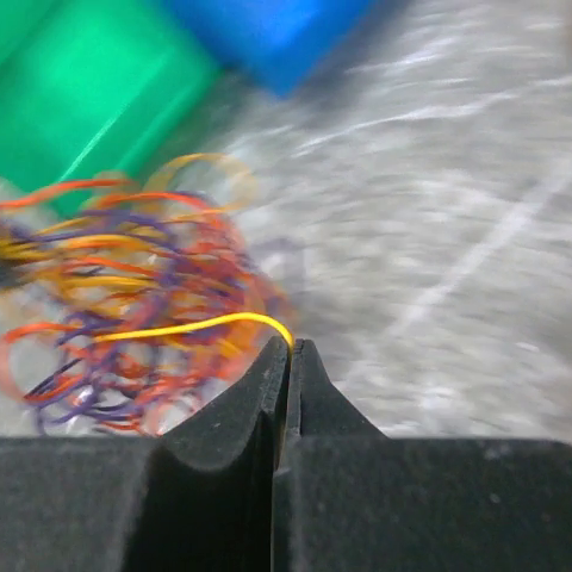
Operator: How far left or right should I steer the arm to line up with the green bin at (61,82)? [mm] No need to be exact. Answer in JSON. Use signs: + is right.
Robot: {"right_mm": -164}
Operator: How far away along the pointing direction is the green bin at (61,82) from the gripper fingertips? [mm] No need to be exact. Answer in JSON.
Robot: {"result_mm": 246}
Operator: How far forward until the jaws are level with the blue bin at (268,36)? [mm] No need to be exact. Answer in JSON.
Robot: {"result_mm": 165}
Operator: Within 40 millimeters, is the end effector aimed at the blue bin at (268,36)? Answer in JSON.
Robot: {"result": true}
